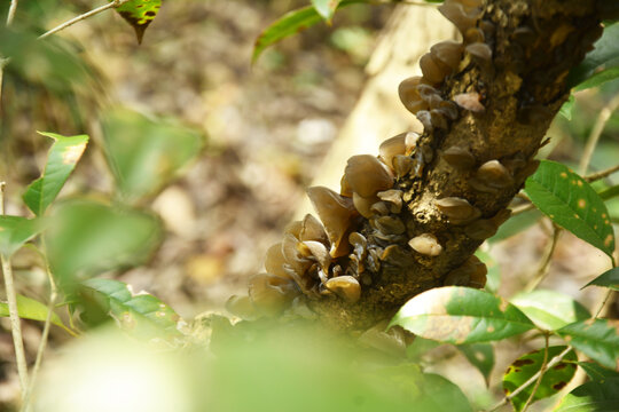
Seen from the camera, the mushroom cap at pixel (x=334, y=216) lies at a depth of 41.4 cm.
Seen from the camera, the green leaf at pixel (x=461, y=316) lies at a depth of 37.9 cm.
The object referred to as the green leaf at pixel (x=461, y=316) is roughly 7.3 cm long.
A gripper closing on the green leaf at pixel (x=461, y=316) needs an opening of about 3.0 cm.
